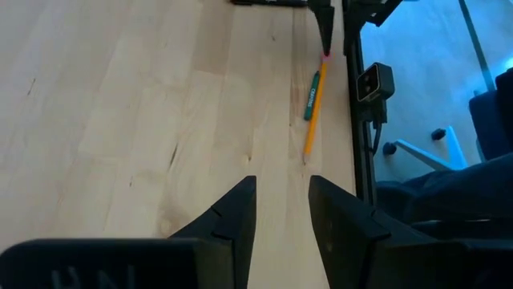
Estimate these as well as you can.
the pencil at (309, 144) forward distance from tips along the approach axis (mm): 228
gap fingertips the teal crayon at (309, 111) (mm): 270
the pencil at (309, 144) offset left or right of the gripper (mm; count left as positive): -55
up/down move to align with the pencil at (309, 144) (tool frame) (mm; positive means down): 59
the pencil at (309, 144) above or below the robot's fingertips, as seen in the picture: above
